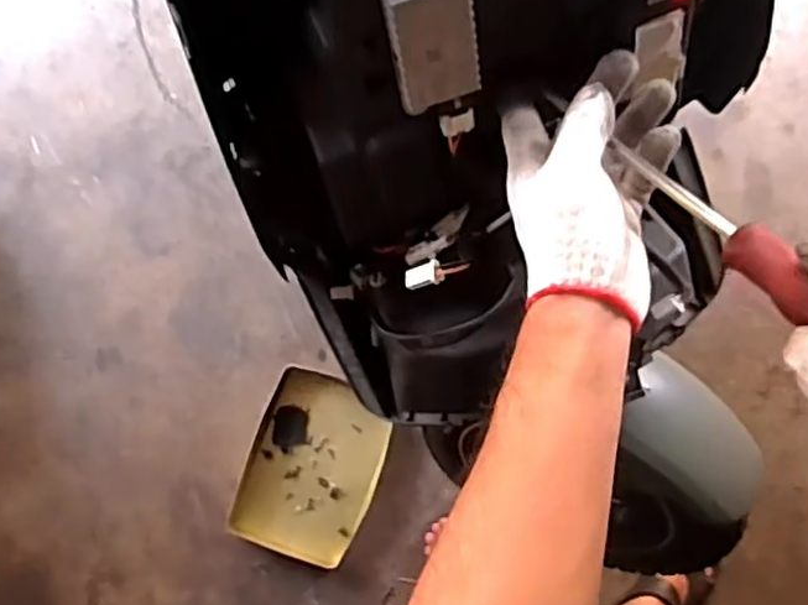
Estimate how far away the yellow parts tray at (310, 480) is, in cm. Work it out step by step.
Opposite edges: (342, 380), (277, 555)
Real size ~ 32.3 cm
Size in the image = sqrt((342 - 277)**2 + (555 - 380)**2) = 187 px
Focal length ~ 780 px
Distance from the camera = focal length * real size / size in the image = 780 * 32.3 / 187 = 134.7 cm
